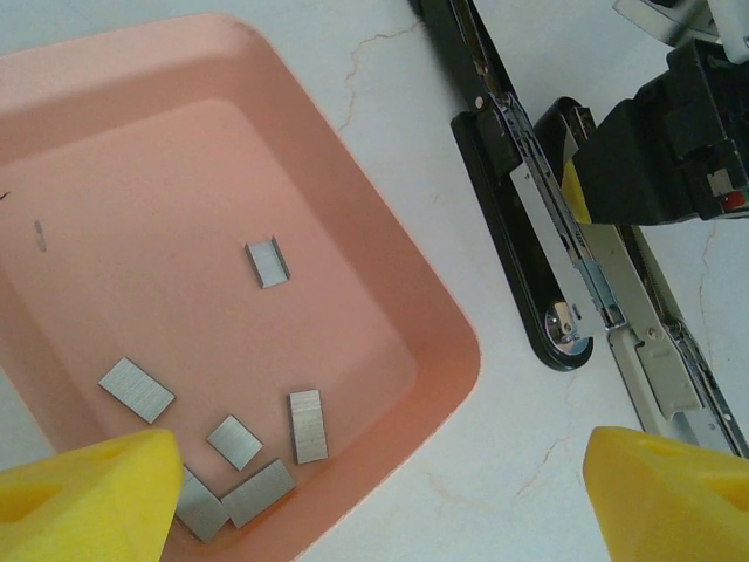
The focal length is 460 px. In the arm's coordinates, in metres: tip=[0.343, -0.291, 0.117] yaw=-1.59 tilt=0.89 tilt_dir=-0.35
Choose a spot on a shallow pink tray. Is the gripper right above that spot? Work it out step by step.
Shallow pink tray: at (165, 145)
Spot straight below the gripper: (291, 458)
Offset right in the picture ≈ -0.063 m
Offset up in the picture ≈ 0.128 m
Picture right, in the arm's axes = (cos(yaw), sin(yaw)) = (cos(-1.59), sin(-1.59)) = (-0.019, -1.000)
Picture up, in the arm's axes = (-sin(yaw), cos(yaw)) = (1.000, -0.019)
Move = offset right * picture right + offset up * picture up = -0.063 * (-0.019, -1.000) + 0.128 * (1.000, -0.019) = (0.129, 0.061) m
New position = tip + move = (0.343, -0.291) + (0.129, 0.061) = (0.472, -0.230) m
Distance to move = sqrt(0.129^2 + 0.061^2) = 0.143 m
Lined up (within 0.02 m)? 0.143 >= 0.02, so no
